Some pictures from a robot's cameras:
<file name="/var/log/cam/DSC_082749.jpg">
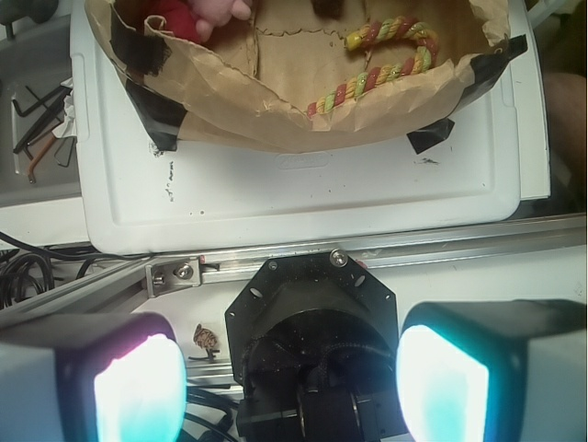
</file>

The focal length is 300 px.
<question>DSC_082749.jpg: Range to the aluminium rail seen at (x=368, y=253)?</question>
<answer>11.5 in.</answer>
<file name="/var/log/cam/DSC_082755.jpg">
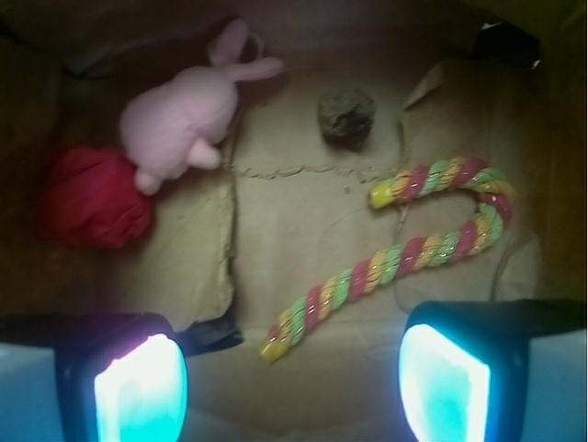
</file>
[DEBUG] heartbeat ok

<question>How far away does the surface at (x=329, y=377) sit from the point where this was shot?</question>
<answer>7.2 in.</answer>
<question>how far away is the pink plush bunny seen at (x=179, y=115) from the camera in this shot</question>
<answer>6.0 in.</answer>
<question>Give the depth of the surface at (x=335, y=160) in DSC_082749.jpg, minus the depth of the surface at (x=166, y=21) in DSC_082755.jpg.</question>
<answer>5.0 in.</answer>
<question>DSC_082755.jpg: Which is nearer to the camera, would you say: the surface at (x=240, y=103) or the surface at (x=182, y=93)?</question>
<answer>The surface at (x=182, y=93).</answer>
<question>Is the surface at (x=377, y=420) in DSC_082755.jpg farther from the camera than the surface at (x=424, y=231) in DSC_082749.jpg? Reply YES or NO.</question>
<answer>NO.</answer>
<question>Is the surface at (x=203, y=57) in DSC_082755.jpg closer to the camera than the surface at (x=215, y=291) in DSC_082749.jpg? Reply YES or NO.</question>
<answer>YES.</answer>
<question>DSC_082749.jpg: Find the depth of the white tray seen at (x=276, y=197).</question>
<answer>11.6 in.</answer>
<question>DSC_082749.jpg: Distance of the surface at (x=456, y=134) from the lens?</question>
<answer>11.4 in.</answer>
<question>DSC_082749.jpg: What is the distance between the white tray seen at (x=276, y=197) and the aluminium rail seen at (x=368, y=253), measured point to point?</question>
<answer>4.1 in.</answer>
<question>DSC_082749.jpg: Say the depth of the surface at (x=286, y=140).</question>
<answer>7.0 in.</answer>
